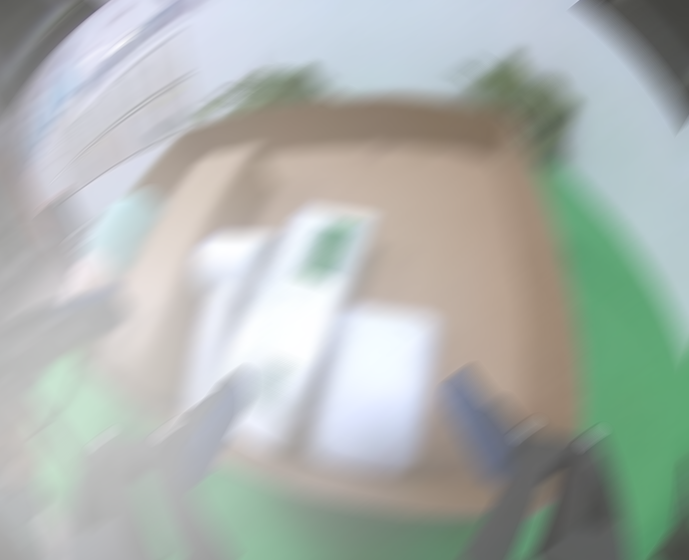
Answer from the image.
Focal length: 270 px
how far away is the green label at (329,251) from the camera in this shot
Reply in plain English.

The camera is separated from the green label at (329,251) by 19.6cm.

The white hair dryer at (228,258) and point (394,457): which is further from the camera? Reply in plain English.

Between point (394,457) and the white hair dryer at (228,258), the one that lies farther from the camera is the white hair dryer at (228,258).

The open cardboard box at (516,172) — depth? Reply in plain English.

In this image, the depth of the open cardboard box at (516,172) is roughly 20.3cm.

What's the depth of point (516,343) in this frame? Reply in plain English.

From the viewpoint of this photo, point (516,343) is 17.8cm away.

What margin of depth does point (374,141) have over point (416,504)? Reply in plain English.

The difference in camera distance, point (374,141) minus point (416,504), is 18.8cm.

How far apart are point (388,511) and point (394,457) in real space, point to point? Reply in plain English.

distance from point (388,511) to point (394,457) is roughly 4.7cm

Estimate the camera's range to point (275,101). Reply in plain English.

Seen from the camera, point (275,101) lies at a depth of 69.8cm.

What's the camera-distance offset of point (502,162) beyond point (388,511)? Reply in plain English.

Behind point (388,511), at a greater camera distance, sits point (502,162), by 14.6cm.

